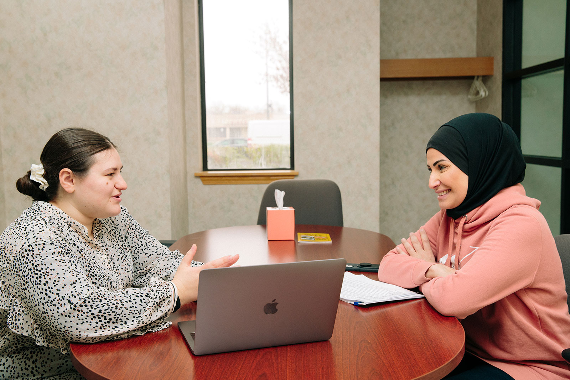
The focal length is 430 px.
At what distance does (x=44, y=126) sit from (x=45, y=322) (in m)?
2.72

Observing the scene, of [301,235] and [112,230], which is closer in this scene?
[112,230]

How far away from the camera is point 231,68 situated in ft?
13.3

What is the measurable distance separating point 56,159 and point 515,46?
3868mm

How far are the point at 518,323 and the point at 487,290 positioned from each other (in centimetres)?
18

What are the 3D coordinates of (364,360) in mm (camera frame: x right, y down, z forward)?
(171, 367, 928)

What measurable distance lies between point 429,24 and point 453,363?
4.08 metres

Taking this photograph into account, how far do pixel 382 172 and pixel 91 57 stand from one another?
2.86 metres

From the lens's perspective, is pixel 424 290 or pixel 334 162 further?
pixel 334 162

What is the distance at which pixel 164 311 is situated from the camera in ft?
3.58

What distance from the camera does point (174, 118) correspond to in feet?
11.5

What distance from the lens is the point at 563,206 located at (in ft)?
10.3

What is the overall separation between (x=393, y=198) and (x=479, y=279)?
11.1 ft

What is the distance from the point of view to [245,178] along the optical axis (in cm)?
398

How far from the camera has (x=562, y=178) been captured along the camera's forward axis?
3.14m

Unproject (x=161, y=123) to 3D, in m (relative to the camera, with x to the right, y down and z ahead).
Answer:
(-0.95, -0.51, 3.31)

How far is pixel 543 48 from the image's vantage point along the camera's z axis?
3395 mm

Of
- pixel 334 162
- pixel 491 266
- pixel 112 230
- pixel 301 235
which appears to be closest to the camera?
pixel 491 266

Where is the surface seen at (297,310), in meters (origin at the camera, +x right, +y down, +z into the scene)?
(0.03, 0.26, 0.95)

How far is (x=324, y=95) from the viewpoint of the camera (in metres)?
3.84

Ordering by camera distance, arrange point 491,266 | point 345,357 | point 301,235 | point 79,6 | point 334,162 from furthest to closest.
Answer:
point 334,162, point 79,6, point 301,235, point 491,266, point 345,357

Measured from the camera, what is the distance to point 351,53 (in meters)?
3.79

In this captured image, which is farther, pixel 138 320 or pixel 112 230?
pixel 112 230
